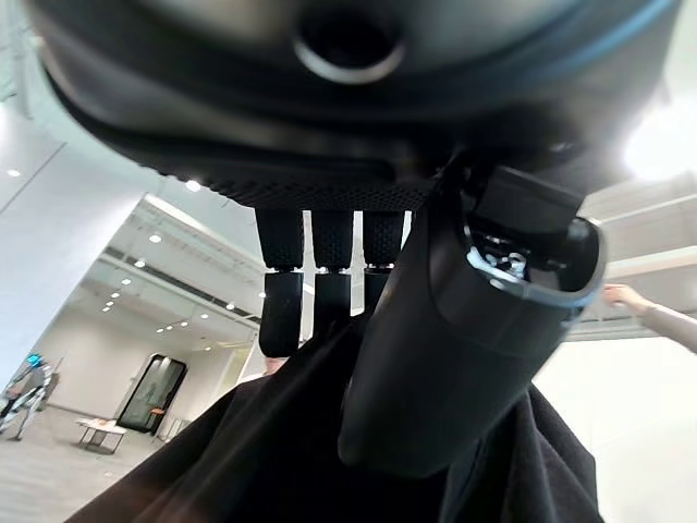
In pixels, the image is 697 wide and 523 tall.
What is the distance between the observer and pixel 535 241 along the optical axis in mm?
60

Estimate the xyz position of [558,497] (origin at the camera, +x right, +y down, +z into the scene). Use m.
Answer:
(0.047, 0.055, 0.081)

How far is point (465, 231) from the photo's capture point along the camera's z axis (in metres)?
0.056

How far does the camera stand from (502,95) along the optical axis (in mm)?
50

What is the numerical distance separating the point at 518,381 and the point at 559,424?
6.4 cm

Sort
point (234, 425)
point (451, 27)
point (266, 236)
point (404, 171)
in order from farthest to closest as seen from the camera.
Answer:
point (266, 236)
point (234, 425)
point (404, 171)
point (451, 27)

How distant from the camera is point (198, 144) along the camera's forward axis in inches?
2.34

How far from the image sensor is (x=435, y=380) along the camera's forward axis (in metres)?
0.064

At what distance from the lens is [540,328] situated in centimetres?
5.5

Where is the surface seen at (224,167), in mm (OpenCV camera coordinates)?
(-27, -21, 63)

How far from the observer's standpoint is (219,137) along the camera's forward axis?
0.059 metres

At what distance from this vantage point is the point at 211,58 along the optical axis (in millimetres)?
48

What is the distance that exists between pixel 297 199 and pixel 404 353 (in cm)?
5.2

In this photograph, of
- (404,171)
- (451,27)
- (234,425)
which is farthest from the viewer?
(234,425)

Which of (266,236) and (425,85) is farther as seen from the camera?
(266,236)

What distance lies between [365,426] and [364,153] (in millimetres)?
58

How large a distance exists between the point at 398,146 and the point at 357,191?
0.030 meters

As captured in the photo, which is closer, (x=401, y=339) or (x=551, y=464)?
(x=401, y=339)

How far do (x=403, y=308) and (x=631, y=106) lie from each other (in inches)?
1.93

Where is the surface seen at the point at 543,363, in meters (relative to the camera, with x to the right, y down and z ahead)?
(0.033, 0.017, 0.061)

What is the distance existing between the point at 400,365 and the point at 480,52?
0.054 meters

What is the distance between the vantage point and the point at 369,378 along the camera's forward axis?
0.239 ft
